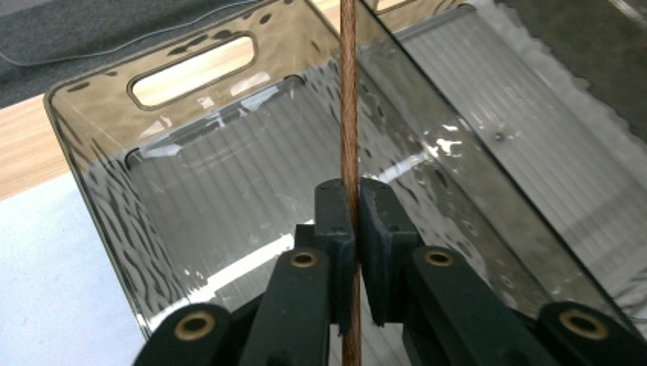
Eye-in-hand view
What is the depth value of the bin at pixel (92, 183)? 16.2 cm
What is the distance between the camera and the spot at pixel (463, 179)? 19.3 cm
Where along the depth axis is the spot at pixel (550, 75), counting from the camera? 28.1 cm
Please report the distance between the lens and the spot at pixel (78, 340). 19.5 cm
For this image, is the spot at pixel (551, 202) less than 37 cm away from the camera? yes
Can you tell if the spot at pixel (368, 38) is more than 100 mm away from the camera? yes
